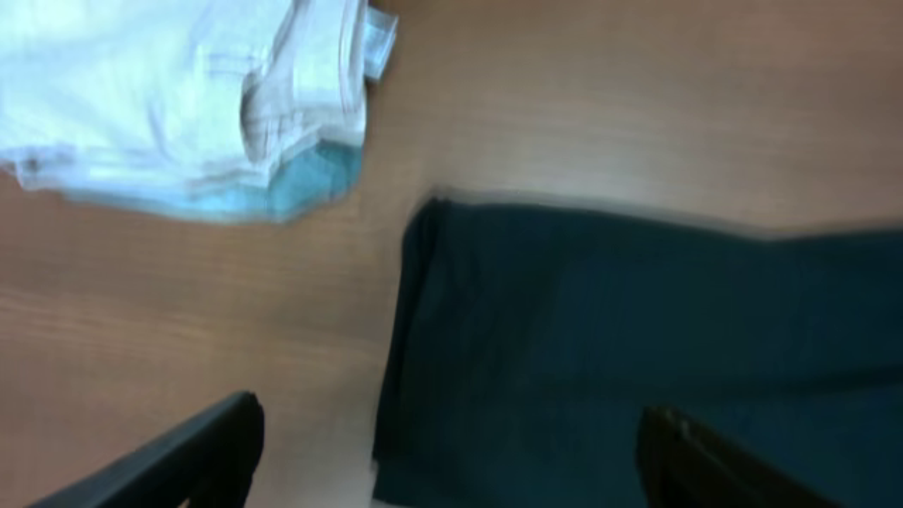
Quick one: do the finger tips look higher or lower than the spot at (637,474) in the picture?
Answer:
Higher
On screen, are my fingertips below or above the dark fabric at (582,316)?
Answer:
Below
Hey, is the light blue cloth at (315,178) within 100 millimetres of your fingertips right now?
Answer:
Nope
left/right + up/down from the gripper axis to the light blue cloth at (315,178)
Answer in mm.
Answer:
102 to the left, 26 down
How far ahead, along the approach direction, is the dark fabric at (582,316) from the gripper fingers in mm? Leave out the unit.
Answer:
251
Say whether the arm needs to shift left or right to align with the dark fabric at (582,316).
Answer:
right
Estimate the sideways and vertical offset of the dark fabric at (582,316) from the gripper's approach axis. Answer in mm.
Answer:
108 to the right, 143 down
